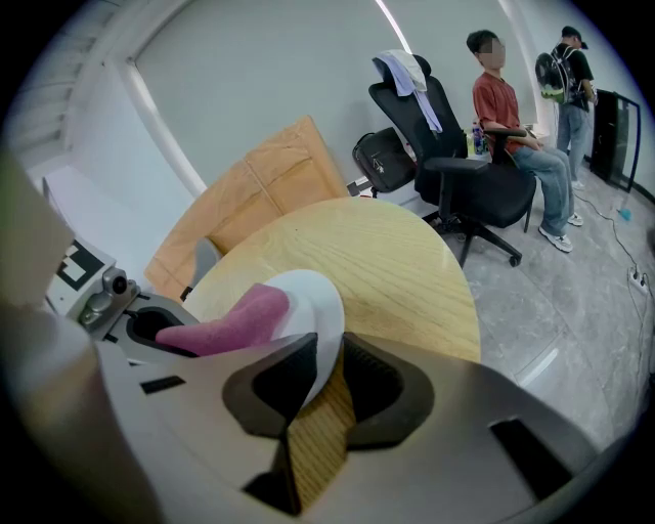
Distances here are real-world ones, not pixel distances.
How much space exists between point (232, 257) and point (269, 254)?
183mm

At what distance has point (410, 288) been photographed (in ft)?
0.405

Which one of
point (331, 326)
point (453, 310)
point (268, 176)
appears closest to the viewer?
point (453, 310)

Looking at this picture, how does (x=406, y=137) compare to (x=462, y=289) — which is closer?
(x=462, y=289)

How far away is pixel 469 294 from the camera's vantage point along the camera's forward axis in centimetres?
9.4

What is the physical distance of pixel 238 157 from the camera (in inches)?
33.27

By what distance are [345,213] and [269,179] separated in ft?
2.296

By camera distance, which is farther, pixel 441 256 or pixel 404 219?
pixel 404 219

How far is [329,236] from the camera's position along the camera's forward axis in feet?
0.794

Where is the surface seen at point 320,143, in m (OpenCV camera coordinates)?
(-0.047, -0.587, 0.690)

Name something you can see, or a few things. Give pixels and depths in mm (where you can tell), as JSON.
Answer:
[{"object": "plate", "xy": [313, 306], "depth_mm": 142}, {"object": "cloth", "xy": [227, 321]}]

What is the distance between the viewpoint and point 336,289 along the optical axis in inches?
6.15

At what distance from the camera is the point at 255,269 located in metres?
0.272

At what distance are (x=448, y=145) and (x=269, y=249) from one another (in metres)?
1.013

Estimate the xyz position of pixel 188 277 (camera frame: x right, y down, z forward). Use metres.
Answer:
(-1.202, 0.176, 1.035)

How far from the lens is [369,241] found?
19.2cm

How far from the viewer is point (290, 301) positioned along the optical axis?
16.4cm

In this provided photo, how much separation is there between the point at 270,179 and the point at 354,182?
63.0 cm
